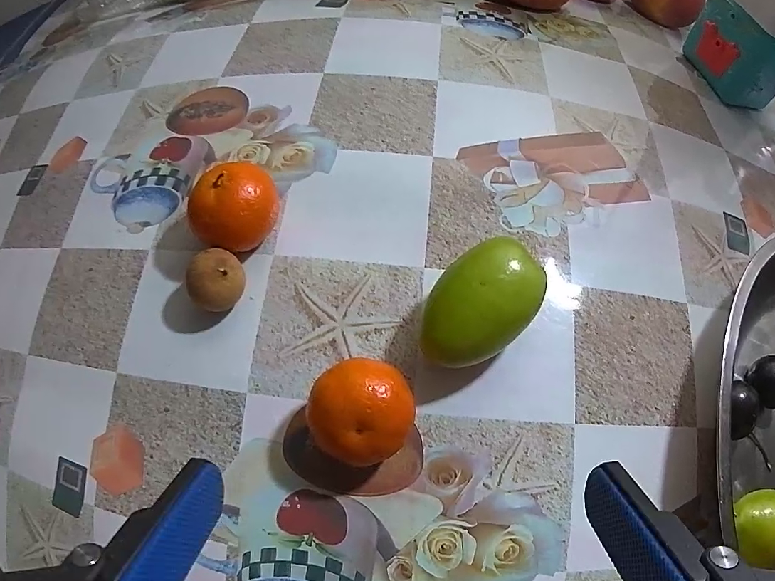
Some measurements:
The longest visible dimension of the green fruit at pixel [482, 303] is 52 millimeters.
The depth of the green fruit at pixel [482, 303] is 147 millimeters.
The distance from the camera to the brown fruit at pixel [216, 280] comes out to 159 millimeters.
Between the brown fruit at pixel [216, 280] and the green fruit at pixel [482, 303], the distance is 101 millimeters.
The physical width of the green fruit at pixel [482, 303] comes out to 34 millimeters.
